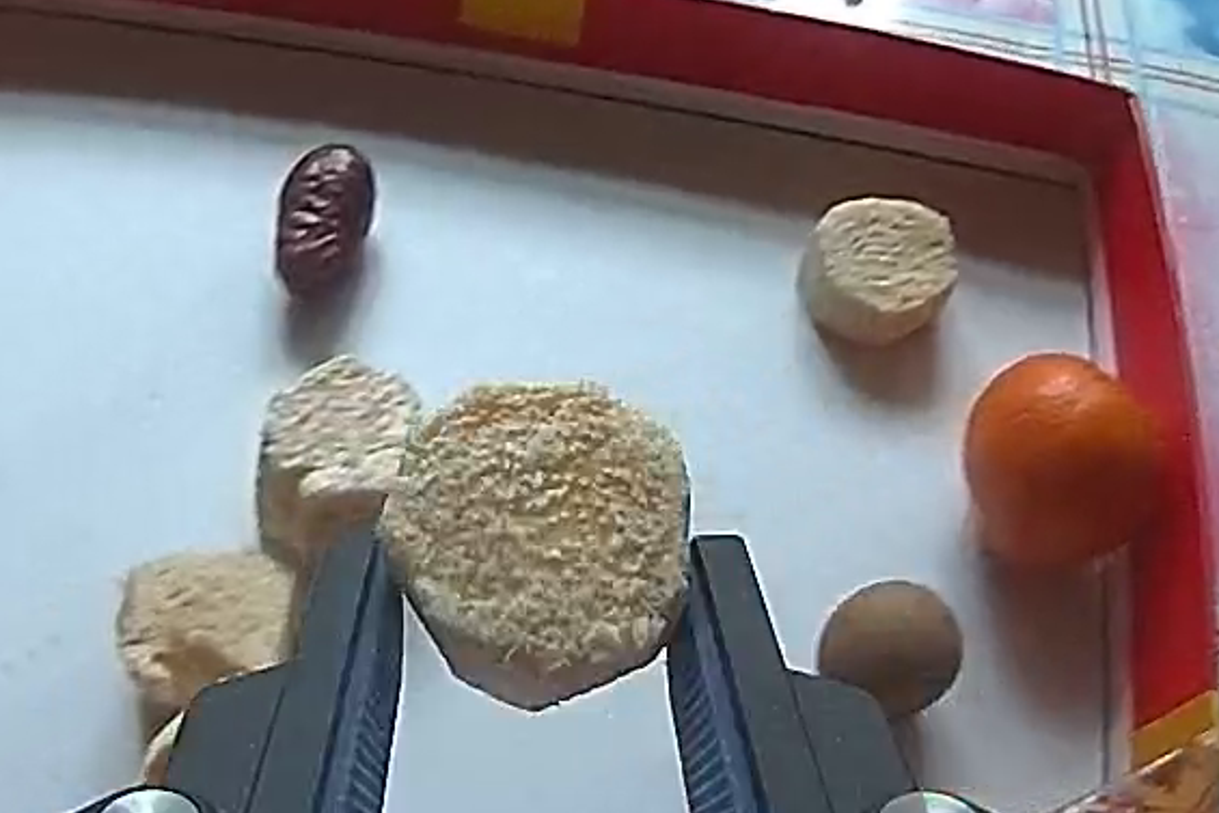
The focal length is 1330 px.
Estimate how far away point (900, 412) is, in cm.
22.7
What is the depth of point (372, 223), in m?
0.248
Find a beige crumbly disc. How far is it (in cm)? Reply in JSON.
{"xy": [536, 572], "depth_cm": 10.4}
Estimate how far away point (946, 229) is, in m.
0.235
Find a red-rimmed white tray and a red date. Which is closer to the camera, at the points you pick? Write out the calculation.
Red-rimmed white tray: pixel (762, 33), depth ≈ 25.4 cm
Red date: pixel (324, 221), depth ≈ 22.8 cm
Compare the depths: 22.8 < 25.4
Answer: red date
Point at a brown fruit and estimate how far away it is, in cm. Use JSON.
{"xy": [892, 648], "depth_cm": 18.1}
